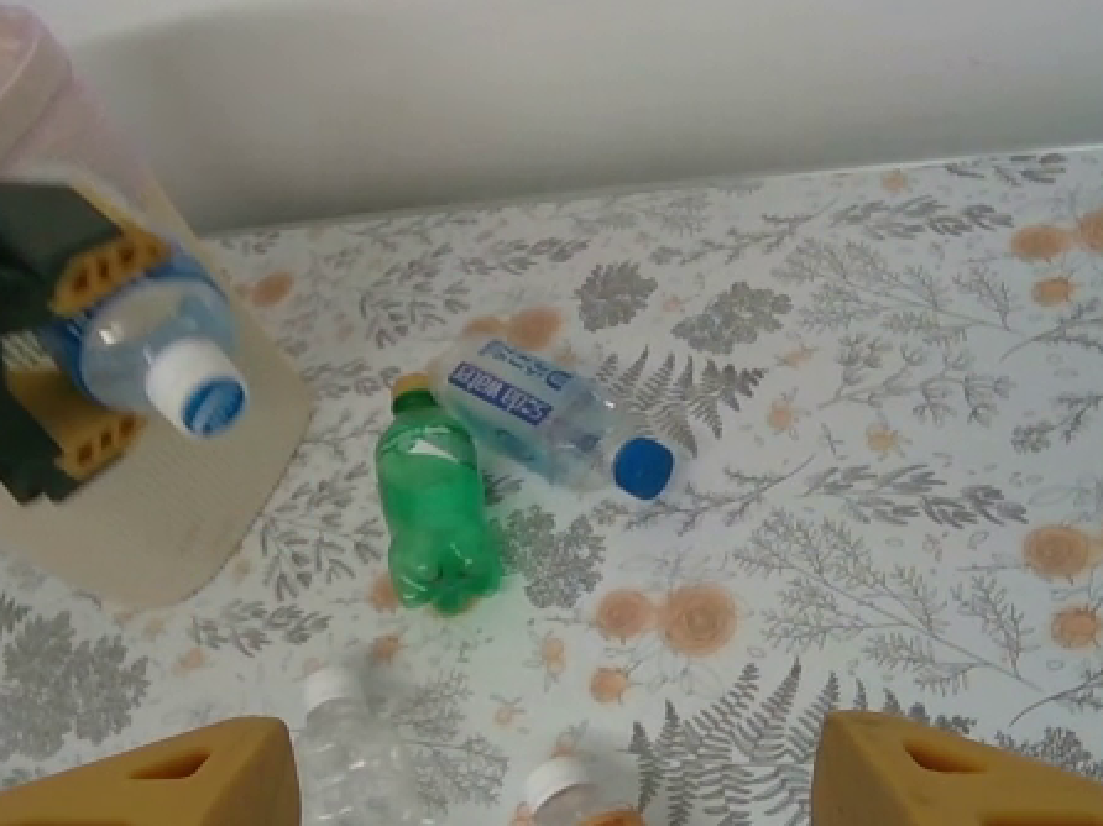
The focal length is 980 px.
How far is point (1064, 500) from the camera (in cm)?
47.3
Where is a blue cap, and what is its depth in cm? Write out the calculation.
Pixel: (641, 466)
Edges: (629, 493), (656, 440)
Size in pixels = sqrt((656 - 629)^2 + (493 - 440)^2) = 59 px
Real size ≈ 3.2 cm
Distance = focal length * real size / size in pixels = 980 * 3.2 / 59 = 53.2 cm
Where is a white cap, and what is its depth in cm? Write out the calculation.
Pixel: (196, 387)
Edges: (161, 352), (231, 422)
Size in pixels = sqrt((231 - 161)^2 + (422 - 352)^2) = 99 px
Real size ≈ 3.5 cm
Distance = focal length * real size / size in pixels = 980 * 3.5 / 99 = 34.6 cm
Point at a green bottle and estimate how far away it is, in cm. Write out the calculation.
Pixel: (443, 560)
Edges: (381, 504), (481, 484)
Size in pixels = sqrt((481 - 381)^2 + (504 - 484)^2) = 102 px
Real size ≈ 5.9 cm
Distance = focal length * real size / size in pixels = 980 * 5.9 / 102 = 56.7 cm
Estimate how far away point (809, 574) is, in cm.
49.7
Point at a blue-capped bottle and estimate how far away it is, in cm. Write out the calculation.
Pixel: (147, 349)
Edges: (117, 293), (204, 437)
Size in pixels = sqrt((204 - 117)^2 + (437 - 293)^2) = 168 px
Real size ≈ 6.1 cm
Distance = focal length * real size / size in pixels = 980 * 6.1 / 168 = 35.6 cm
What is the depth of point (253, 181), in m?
0.901
